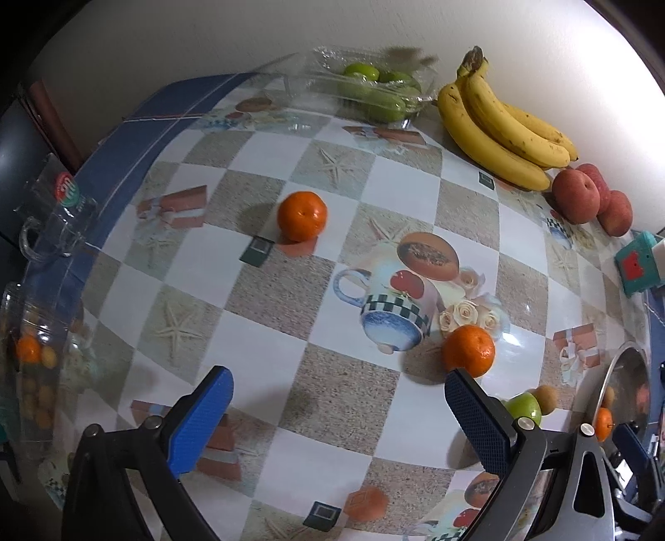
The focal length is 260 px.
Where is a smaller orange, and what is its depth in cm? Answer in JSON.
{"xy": [303, 211], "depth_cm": 16.8}
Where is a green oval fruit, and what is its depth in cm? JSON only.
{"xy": [523, 404], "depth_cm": 12.9}
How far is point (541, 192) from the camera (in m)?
0.235
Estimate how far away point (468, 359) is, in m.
0.140
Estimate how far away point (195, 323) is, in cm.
16.8
